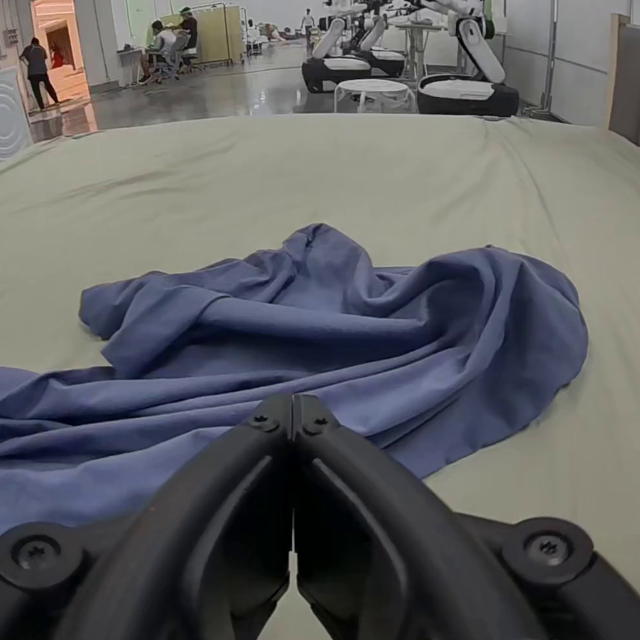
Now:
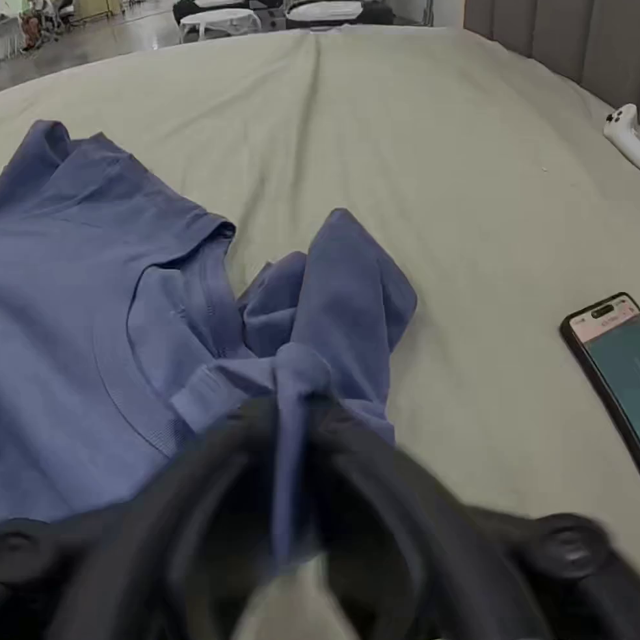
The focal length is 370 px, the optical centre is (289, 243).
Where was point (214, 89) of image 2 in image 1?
[448, 174]
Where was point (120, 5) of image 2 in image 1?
[240, 55]
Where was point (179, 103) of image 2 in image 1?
[424, 183]
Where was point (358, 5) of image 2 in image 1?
[489, 86]
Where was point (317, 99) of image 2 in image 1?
[546, 202]
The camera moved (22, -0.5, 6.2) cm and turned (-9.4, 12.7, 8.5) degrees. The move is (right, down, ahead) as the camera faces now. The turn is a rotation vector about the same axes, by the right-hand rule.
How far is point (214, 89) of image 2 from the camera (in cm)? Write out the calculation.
Match in image 1: (448, 174)
Lens distortion: too large to triangulate
Estimated depth ≈ 52.1 cm
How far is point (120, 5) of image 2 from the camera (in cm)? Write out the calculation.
Match in image 1: (240, 55)
Lens distortion: too large to triangulate
Estimated depth ≈ 586.7 cm
